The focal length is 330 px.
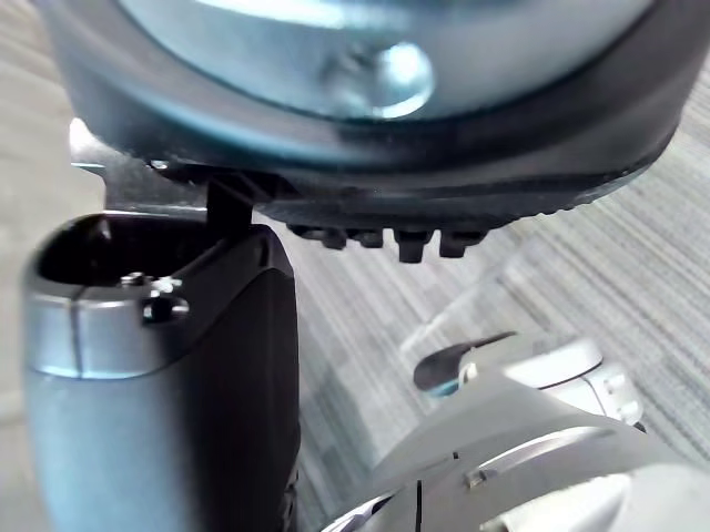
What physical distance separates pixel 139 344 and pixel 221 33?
0.132ft

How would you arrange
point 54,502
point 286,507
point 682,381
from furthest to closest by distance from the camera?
1. point 682,381
2. point 286,507
3. point 54,502

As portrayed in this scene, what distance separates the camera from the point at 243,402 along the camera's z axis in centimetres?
5.8

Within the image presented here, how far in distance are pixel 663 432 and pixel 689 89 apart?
570mm

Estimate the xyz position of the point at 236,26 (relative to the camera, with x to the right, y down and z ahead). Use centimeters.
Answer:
(-1.5, -3.0, 4.1)

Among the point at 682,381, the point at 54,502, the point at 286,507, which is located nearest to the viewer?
the point at 54,502

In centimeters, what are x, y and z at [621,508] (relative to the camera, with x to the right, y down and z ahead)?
(5.4, 5.0, 6.9)

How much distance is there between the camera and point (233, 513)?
0.06 m

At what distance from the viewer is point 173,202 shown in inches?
2.17

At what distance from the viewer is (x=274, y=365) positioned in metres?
0.07

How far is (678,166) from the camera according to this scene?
0.47 metres

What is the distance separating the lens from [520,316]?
1.692 feet

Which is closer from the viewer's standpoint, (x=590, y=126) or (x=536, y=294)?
(x=590, y=126)

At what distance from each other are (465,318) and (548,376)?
1.023 ft

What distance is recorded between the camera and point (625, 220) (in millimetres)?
485

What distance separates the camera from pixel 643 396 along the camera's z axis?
1.478ft

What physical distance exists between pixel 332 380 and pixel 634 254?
511 millimetres

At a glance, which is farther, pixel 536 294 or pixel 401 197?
pixel 536 294

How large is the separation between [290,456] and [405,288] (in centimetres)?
52.2

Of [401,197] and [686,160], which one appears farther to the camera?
[686,160]

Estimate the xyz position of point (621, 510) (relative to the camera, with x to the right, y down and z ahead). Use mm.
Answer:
(54, 50, 69)

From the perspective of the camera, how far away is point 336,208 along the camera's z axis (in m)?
0.07

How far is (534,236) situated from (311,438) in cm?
51.1
